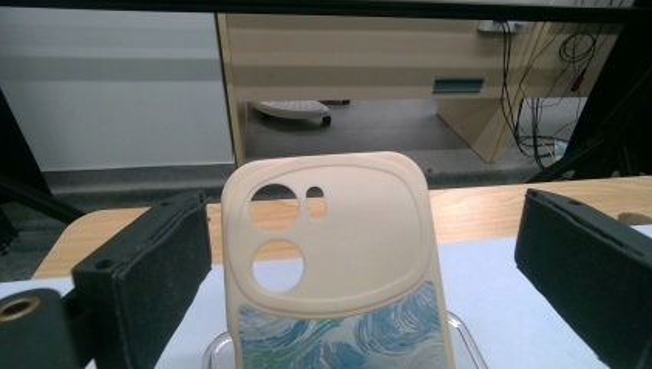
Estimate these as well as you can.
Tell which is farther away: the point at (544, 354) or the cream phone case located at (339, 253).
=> the point at (544, 354)
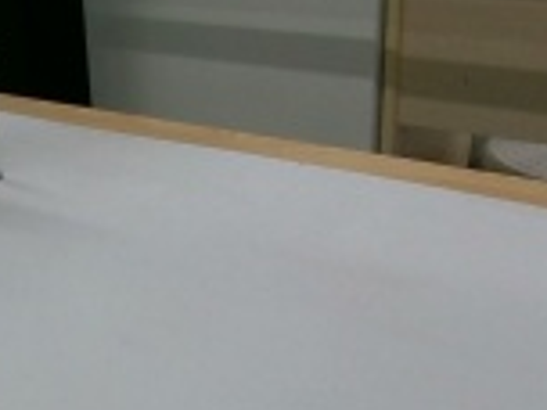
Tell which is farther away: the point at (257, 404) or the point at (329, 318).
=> the point at (329, 318)
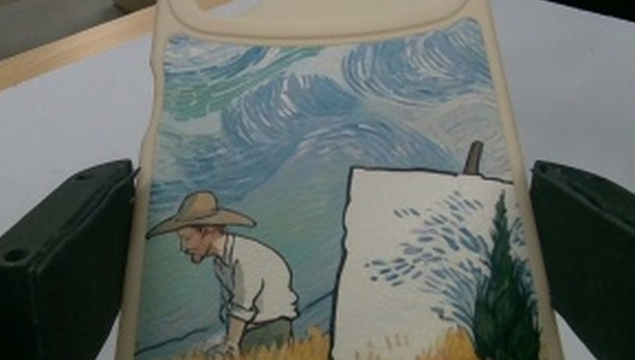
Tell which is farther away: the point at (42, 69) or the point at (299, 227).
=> the point at (42, 69)
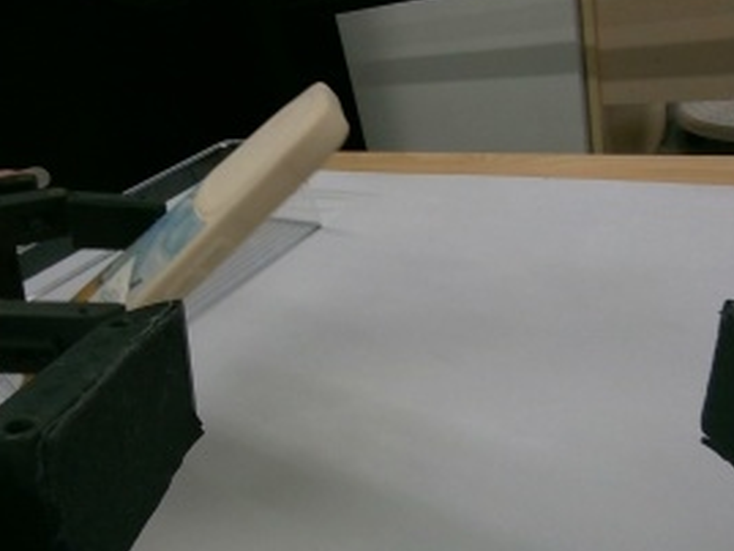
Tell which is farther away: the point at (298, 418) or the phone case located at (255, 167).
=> the point at (298, 418)
